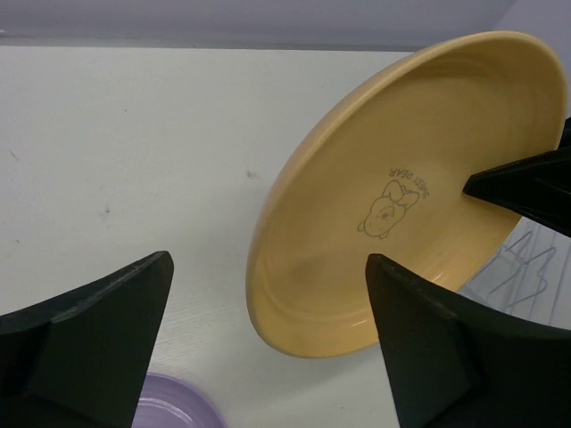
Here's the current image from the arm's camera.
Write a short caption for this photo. A robot gripper holds a tan plate with a bear drawing above a white surface.
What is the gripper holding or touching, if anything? A tan plate
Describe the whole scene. Dark gripper fingers reach in over a white surface, and a tilted tan plate with a small cartoon bear on it is near the right side. Part of a purple round item shows at the bottom left, and a white wire rack is at the right edge.
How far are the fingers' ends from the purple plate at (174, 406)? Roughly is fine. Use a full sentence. Measured at the fingertips, my distance to the purple plate at (174, 406) is 28 centimeters.
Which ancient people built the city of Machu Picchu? The Inca built Machu Picchu in the 15th century.
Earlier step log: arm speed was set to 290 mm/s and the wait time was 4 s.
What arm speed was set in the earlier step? 290 mm/s
